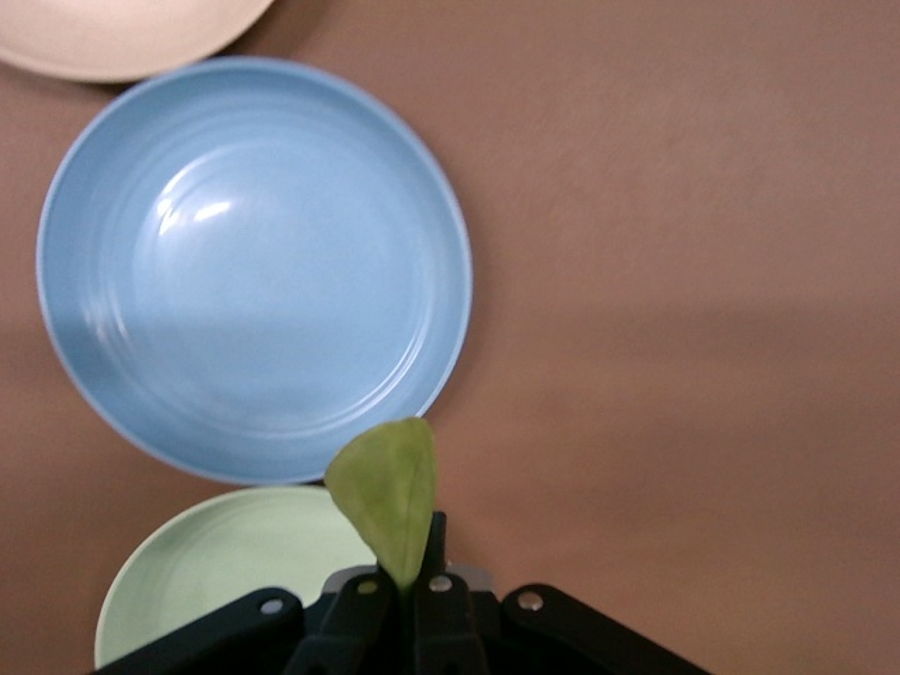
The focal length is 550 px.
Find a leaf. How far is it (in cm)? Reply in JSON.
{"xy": [383, 474], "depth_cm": 13.5}
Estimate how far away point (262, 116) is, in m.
0.252
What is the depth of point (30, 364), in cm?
27.3
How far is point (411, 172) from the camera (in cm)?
25.3
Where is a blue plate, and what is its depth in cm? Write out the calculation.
Pixel: (255, 263)
Edges: (72, 379), (431, 154)
Apparent size = √((431 - 72)² + (379 - 154)²) = 424 px
True size ≈ 19.5 cm
Distance from the camera = focal length · true size / apparent size = 550 · 19.5 / 424 = 25.3 cm
